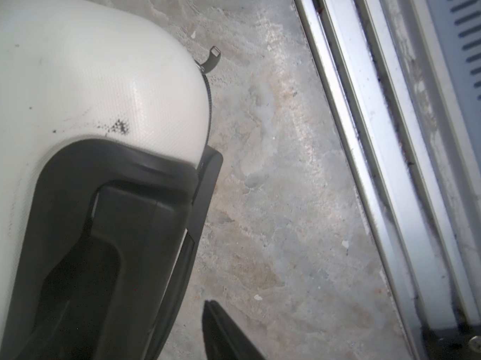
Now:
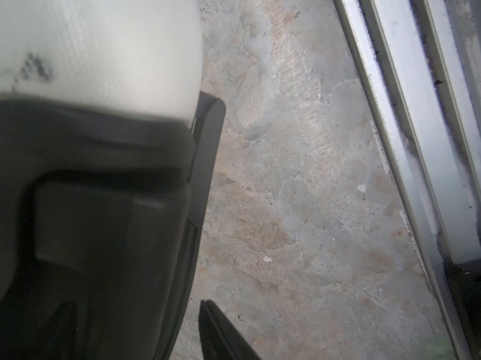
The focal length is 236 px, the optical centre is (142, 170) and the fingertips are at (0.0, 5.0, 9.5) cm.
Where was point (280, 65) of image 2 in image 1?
[279, 130]
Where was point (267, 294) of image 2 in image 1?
[256, 333]
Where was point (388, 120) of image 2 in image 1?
[368, 188]
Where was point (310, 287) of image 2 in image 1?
[297, 332]
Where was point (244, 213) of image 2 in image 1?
[239, 251]
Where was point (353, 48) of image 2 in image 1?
[339, 126]
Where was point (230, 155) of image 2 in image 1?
[231, 197]
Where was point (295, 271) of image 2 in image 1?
[283, 313]
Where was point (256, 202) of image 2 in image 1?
[251, 242]
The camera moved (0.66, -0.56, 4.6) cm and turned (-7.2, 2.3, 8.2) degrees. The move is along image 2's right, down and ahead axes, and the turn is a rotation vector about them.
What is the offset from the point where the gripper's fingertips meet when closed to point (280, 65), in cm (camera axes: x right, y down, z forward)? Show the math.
In image 1: (279, 130)
Lens distortion: small
Without the rotation = (279, 130) rotated by (7.2, -2.3, -8.2) degrees = (262, 81)
Shift in x = 262 − 280 = -18 px
Pixels from centre = 262 − 142 = 120 px
Depth = (focal length × move right − pixels from centre × move ahead) ÷ shift = (236 × 0.66 − 120 × 4.6) ÷ (-18) = (155.76 − 552) ÷ (-18) = -396.24 ÷ (-18) = 22.0 cm
Right of the camera ≈ 13.0 cm
Down from the camera ≈ -9.2 cm
From the fingertips = (right, down, depth) − fingertips = (13.0, -9.2, 22.0) − (0.0, 5.0, 9.5) = (13.0, -14.2, 12.5) cm
Between the fingers? no
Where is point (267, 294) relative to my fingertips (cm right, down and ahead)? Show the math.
In image 1: (256, 333)
Lens distortion: small, but non-square pixels can throw off triangulation
Depth by eye ≈ 27.8 cm
Right of the camera ≈ 14.8 cm
Down from the camera ≈ 13.7 cm
From the fingertips = (right, down, depth) − fingertips = (14.8, 13.7, 27.8) − (0.0, 5.0, 9.5) = (14.8, 8.7, 18.3) cm
Between the fingers? no
